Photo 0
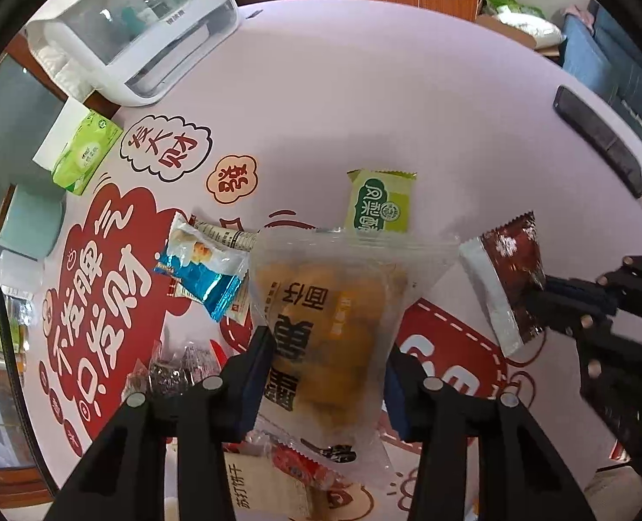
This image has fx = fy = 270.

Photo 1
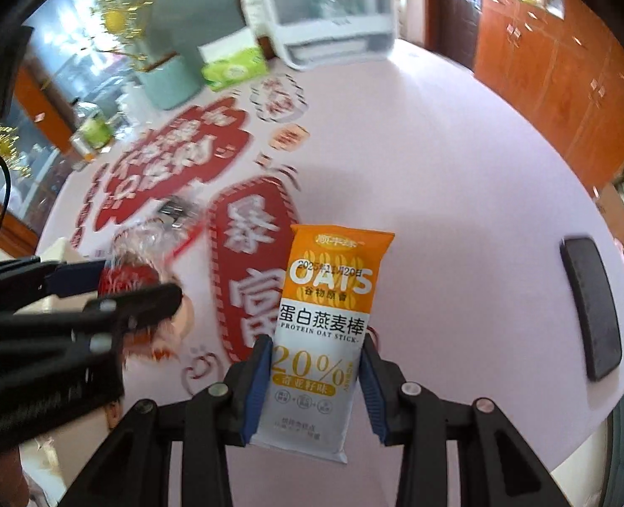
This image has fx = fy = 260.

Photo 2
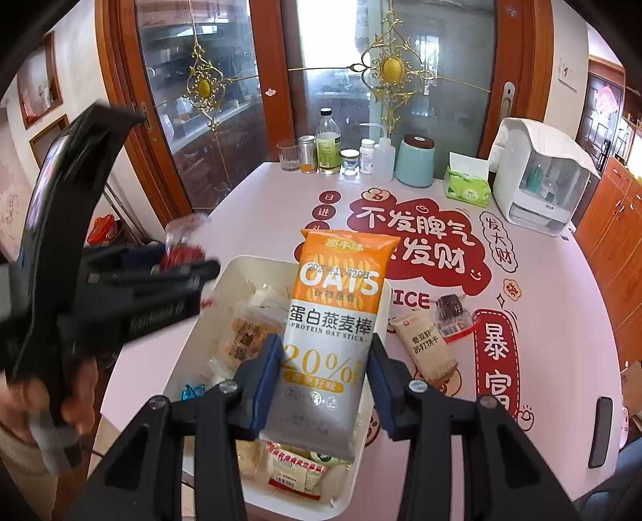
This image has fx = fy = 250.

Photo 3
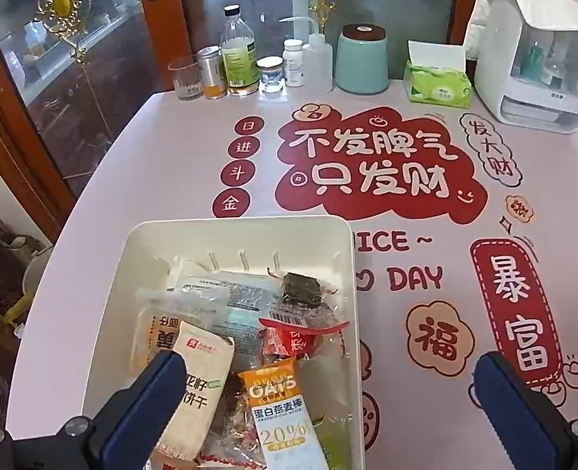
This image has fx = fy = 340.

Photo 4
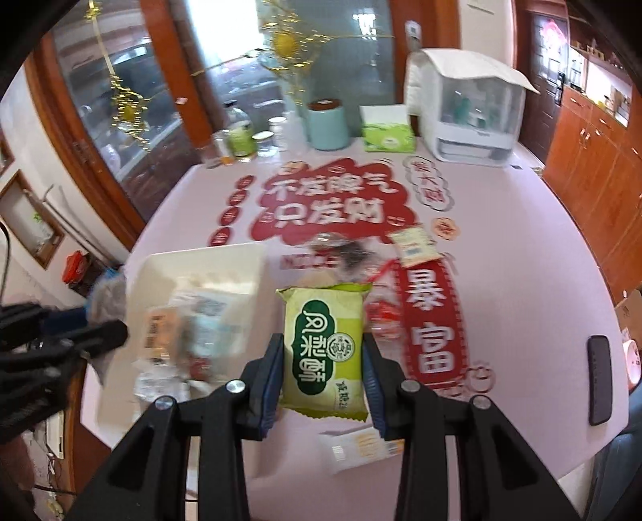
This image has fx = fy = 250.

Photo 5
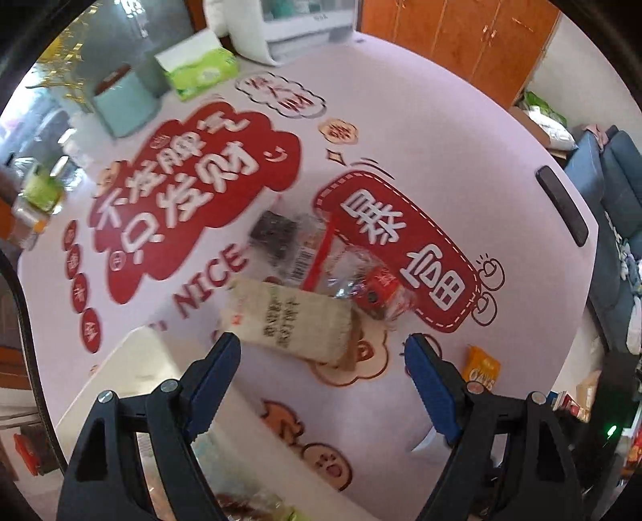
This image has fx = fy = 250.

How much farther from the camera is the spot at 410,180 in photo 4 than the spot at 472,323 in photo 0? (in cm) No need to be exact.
34 cm
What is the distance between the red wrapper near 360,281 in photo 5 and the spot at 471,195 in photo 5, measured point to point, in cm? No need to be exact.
around 21 cm
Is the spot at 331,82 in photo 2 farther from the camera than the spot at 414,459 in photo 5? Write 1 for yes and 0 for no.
1
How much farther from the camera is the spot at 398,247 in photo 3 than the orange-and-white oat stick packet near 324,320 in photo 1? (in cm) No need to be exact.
31 cm
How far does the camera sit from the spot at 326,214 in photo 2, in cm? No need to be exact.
around 56 cm
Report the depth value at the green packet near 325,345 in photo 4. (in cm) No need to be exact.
around 11 cm
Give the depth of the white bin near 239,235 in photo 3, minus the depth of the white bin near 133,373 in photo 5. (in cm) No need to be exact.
21 cm
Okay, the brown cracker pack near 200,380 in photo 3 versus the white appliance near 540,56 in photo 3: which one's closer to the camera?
the brown cracker pack
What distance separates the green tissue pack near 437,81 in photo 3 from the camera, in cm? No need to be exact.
around 59 cm
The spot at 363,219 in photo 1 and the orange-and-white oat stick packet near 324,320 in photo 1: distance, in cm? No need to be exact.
around 14 cm
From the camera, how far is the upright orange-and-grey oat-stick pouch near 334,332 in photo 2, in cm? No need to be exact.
around 11 cm
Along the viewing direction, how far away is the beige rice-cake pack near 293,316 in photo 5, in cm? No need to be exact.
around 21 cm
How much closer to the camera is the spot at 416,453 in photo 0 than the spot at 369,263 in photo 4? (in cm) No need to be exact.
24 cm
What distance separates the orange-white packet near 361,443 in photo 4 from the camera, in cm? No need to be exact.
around 22 cm
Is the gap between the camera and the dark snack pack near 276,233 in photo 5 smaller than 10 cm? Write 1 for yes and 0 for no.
0
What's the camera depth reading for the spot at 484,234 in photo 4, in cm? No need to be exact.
around 38 cm
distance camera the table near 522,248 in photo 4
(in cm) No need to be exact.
around 35 cm
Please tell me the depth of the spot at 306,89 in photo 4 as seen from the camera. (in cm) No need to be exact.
around 56 cm
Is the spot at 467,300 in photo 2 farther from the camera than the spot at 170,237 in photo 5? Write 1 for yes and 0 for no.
1
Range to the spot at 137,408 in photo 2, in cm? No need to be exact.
around 29 cm
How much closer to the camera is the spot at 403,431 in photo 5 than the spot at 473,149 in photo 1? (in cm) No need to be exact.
7 cm
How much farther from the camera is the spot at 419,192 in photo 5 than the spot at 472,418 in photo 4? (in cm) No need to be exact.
21 cm
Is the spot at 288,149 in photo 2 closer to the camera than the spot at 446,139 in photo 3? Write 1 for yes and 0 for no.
0
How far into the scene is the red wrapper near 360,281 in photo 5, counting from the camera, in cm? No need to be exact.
around 21 cm
